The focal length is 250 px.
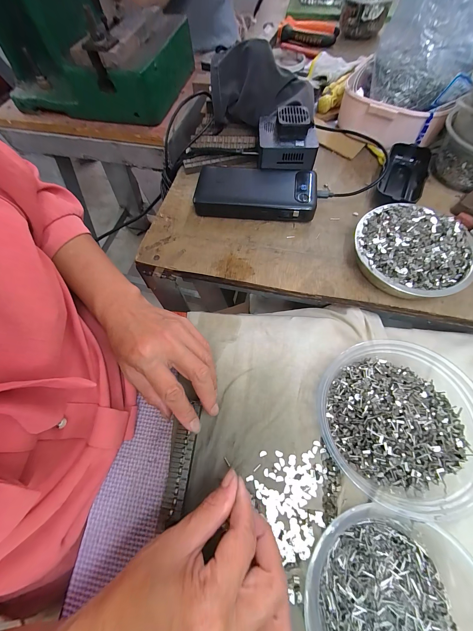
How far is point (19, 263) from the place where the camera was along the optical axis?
174 mm

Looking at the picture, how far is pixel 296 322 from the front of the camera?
301mm

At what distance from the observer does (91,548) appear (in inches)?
8.31

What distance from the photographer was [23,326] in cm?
16.5

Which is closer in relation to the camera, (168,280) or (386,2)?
(168,280)

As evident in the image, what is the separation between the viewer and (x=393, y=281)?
0.826ft

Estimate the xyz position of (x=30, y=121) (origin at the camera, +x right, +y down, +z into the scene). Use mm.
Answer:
(-428, -403, 516)

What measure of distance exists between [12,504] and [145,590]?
95 mm

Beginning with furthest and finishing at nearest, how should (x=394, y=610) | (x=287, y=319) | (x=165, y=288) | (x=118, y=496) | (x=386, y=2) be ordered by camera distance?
(x=386, y=2) → (x=165, y=288) → (x=287, y=319) → (x=118, y=496) → (x=394, y=610)

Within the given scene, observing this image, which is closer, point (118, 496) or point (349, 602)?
point (349, 602)

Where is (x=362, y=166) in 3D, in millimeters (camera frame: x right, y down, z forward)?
(185, -218, 362)

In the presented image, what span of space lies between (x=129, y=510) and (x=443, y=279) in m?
0.381

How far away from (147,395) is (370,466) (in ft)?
0.670

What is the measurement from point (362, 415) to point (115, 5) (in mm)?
751

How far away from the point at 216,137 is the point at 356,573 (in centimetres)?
51.1

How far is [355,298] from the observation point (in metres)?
0.274

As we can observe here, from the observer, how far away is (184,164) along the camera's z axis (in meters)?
0.366

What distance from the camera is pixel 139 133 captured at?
0.471 m

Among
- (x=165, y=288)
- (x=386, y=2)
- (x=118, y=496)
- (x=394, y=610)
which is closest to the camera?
(x=394, y=610)

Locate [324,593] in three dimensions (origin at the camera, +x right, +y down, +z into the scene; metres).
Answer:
(0.064, 0.202, 0.180)

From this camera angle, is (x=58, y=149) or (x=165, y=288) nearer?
(x=165, y=288)

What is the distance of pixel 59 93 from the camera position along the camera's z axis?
1.614ft

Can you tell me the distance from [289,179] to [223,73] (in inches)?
7.04
